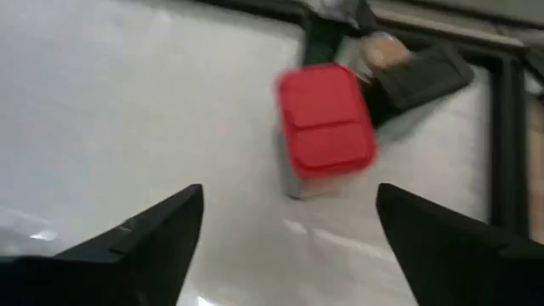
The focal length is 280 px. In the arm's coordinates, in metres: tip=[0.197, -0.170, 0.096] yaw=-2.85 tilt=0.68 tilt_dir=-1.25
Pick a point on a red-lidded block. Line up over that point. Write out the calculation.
Red-lidded block: at (327, 144)
Spot straight below the gripper: (287, 222)
Offset right in the picture ≈ 0.019 m
Offset up in the picture ≈ 0.033 m
Picture right, in the arm's axes = (cos(yaw), sin(yaw)) = (cos(-2.85), sin(-2.85)) = (-0.958, -0.287)
Picture up, in the arm's axes = (-sin(yaw), cos(yaw)) = (0.287, -0.958)
Move = offset right · picture right + offset up · picture up = 0.019 · (-0.958, -0.287) + 0.033 · (0.287, -0.958) = (-0.009, -0.037) m
Goal = tip + move = (0.197, -0.170) + (-0.009, -0.037) = (0.188, -0.207) m
Distance to move = √((-0.009)² + (-0.037)²) = 0.038 m
Lined up to begin with (within 0.02 m)? 0.038 ≥ 0.02, so no
